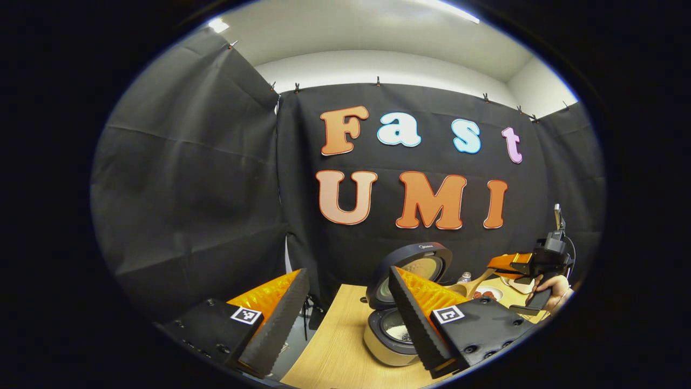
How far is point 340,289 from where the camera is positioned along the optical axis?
783 millimetres

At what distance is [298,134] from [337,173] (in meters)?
0.39

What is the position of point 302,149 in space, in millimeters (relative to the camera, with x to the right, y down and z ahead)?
(-259, -328, 985)

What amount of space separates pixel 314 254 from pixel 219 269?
64.1 cm

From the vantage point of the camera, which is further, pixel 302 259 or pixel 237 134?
pixel 302 259

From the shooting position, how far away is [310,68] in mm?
914

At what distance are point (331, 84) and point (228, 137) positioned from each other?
772 mm

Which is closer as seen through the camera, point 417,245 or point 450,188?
point 417,245

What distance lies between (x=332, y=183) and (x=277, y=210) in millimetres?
367

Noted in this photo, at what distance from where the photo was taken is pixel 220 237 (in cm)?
50.3

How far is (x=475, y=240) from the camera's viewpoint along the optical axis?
730 mm

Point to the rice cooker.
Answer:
(402, 319)

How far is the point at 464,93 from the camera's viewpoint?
734mm

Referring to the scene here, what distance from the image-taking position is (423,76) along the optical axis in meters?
0.82

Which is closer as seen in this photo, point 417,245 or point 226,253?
point 417,245

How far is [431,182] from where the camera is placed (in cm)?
79.4

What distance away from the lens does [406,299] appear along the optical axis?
0.10m

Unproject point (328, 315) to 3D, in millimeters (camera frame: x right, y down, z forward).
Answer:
(-68, 541, 539)
